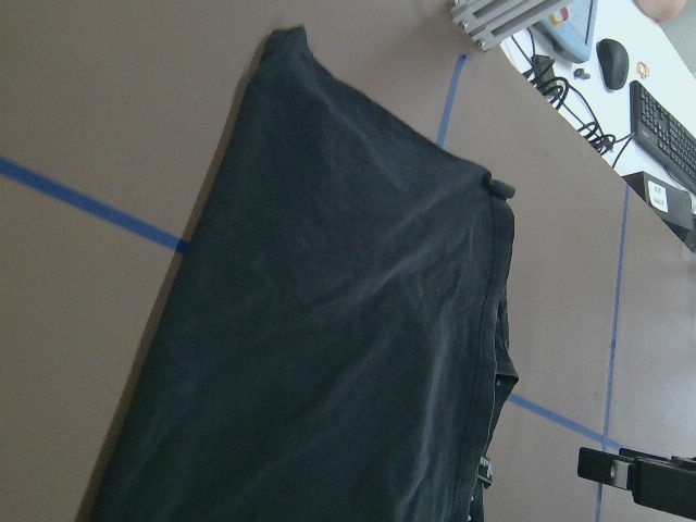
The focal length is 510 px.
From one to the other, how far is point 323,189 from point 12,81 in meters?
0.219

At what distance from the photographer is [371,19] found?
0.487 meters

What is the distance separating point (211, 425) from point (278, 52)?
0.283 metres

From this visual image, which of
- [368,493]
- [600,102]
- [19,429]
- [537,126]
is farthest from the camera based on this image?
[600,102]

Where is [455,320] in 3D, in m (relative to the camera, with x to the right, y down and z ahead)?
(0.106, 0.056, 0.503)

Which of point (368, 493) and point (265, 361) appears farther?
point (368, 493)

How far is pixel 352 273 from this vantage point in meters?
0.422

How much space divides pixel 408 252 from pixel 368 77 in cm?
16.9

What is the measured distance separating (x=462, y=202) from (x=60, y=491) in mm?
419

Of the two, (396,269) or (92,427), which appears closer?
(92,427)

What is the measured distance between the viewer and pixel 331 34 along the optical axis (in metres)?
0.454

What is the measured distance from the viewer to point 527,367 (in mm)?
575

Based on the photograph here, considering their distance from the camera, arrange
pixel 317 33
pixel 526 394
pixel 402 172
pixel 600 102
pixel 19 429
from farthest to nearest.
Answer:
pixel 600 102 → pixel 526 394 → pixel 402 172 → pixel 317 33 → pixel 19 429

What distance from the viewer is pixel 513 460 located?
54.0cm

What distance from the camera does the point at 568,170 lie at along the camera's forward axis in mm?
687

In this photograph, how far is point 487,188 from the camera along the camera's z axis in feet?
1.837

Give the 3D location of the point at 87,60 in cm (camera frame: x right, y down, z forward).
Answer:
(-16.8, -13.1, 32.4)

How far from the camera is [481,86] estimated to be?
0.583 m

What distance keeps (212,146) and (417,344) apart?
0.248 meters

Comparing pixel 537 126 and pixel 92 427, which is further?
pixel 537 126

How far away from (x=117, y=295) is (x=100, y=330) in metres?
0.023

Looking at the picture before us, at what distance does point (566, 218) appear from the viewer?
0.668 m

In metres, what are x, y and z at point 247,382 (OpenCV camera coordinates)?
(-0.072, 0.084, 0.358)
